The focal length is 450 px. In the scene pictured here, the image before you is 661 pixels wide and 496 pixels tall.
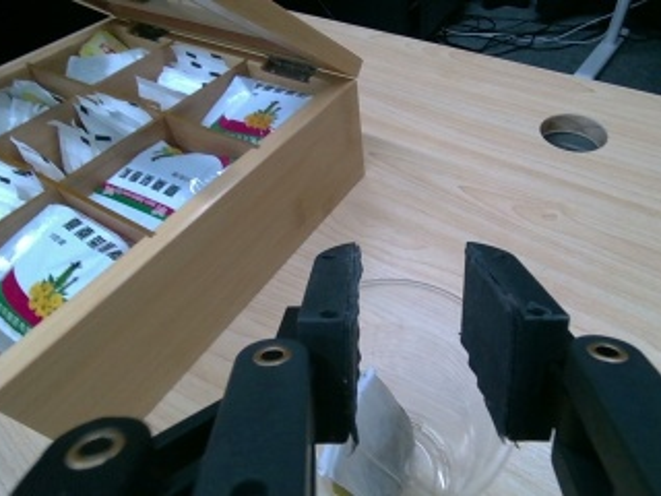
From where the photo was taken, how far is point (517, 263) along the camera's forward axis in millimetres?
88

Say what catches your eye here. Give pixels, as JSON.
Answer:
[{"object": "white tea bag", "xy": [376, 435]}, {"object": "clear glass cup", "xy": [432, 414]}]

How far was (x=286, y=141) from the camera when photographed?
0.777 feet

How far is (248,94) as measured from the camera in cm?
28.3

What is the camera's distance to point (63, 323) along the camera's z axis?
175 millimetres

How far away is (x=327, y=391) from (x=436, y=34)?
78.51 inches

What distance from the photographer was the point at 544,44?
175.1 cm

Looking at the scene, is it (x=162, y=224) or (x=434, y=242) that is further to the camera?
(x=434, y=242)

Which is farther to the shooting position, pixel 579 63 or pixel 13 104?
pixel 579 63

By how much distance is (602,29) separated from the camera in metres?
1.725

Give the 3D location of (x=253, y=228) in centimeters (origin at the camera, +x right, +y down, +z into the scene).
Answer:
(-4.0, -1.0, 24.0)

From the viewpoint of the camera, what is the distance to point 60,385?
0.178 metres

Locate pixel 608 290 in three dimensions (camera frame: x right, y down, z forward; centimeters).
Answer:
(15.5, 2.4, 23.7)

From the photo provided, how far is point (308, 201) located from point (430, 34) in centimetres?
169.8

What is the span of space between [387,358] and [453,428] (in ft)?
0.153

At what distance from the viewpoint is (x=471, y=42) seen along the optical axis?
181.5 cm

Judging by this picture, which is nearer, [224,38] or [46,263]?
[46,263]

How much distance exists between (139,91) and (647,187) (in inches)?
13.65
